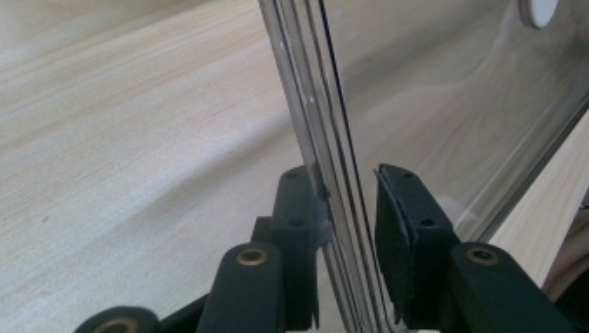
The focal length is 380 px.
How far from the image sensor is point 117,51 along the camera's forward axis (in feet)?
0.553

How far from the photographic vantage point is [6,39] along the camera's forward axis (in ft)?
0.507

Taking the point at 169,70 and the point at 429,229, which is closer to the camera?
the point at 429,229

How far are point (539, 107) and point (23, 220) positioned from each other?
28.4cm

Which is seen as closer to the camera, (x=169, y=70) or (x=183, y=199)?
(x=183, y=199)

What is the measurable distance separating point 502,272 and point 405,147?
137 mm

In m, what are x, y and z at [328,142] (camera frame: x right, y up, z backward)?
(0.008, 0.005, -0.083)

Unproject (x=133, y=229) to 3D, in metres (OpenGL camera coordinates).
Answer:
(-0.058, -0.023, -0.137)

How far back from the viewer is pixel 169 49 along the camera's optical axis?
0.178 m

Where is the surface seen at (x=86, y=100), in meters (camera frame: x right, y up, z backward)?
(-0.083, 0.026, -0.154)

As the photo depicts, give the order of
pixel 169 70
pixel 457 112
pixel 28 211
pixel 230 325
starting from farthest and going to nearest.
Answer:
pixel 457 112
pixel 169 70
pixel 28 211
pixel 230 325

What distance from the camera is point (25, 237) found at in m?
0.125

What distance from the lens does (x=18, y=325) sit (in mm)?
114

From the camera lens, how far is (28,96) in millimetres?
147

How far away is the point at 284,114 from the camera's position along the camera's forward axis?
18.3 cm

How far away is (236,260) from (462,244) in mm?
44

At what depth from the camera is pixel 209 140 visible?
0.163m

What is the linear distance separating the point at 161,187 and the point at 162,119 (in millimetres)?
31

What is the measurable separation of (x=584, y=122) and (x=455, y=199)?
163 mm

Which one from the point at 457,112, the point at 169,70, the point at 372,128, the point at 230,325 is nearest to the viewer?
the point at 230,325

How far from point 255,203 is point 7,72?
0.108 meters

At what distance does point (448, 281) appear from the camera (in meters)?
0.070

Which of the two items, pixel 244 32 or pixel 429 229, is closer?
pixel 429 229
